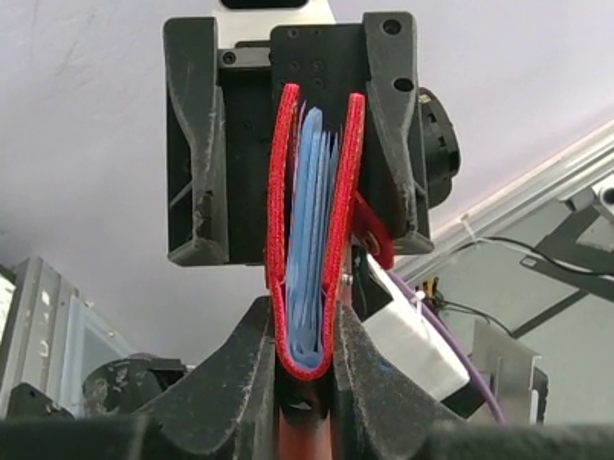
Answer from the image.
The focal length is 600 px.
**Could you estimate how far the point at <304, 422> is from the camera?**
It's 12.6 cm away.

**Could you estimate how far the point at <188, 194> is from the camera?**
It's 22.8 cm away.

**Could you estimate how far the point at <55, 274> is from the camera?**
It's 69.7 cm away.

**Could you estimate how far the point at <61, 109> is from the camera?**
It's 58.4 cm away.

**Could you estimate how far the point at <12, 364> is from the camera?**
It's 53.6 cm away.

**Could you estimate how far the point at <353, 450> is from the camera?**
It's 7.2 cm away.

